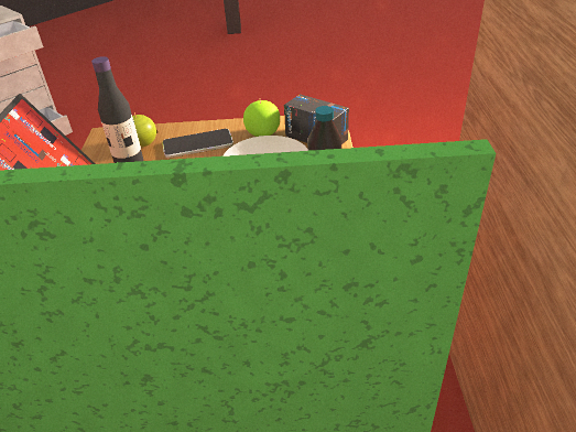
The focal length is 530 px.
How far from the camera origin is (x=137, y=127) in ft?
3.716

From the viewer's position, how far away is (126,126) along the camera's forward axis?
1036mm

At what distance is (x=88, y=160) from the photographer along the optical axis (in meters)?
1.053

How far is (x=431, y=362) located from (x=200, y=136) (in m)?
0.800

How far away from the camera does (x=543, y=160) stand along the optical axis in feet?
2.962

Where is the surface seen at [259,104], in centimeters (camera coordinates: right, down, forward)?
(-6.2, -23.9, 114.7)

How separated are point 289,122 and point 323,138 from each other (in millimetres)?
286

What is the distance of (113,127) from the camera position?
3.370 feet

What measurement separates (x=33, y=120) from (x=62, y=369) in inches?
23.61

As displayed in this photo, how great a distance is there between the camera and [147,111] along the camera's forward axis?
2.789 meters

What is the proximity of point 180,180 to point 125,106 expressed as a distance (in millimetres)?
695

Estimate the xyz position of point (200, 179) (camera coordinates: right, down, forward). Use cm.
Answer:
(-6.4, -2.7, 39.3)

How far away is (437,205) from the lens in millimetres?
416

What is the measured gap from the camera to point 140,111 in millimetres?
2793

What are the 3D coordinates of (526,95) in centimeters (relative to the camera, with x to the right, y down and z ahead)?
(42.1, -21.2, 95.3)

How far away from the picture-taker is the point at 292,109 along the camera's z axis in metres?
1.129
